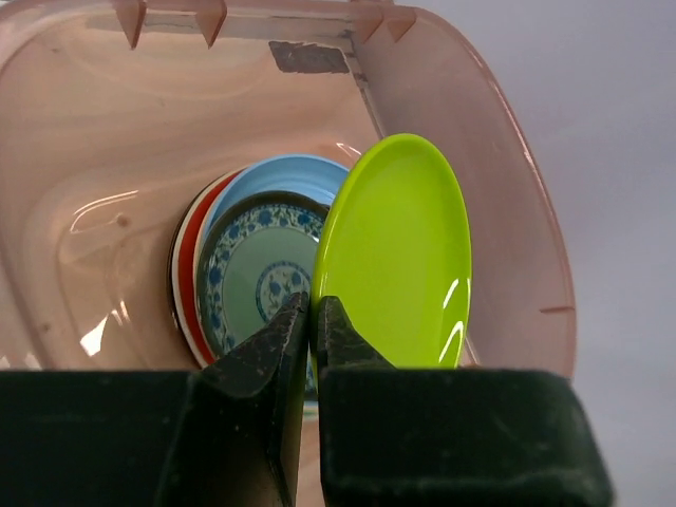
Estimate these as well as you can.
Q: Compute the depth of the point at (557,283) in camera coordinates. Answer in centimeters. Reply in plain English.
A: Depth: 37.3 cm.
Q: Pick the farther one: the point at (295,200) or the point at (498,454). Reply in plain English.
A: Farther: the point at (295,200)
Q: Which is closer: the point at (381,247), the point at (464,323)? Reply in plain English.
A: The point at (381,247) sits closer.
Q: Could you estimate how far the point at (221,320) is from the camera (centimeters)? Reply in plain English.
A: Somewhere near 26.6 cm.
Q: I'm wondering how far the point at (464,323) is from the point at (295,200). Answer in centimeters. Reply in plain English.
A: Just about 15.3 cm.
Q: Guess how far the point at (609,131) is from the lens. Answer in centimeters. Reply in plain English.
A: About 39.5 cm from the camera.
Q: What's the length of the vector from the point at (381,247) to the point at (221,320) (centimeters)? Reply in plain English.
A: Around 12.7 cm.
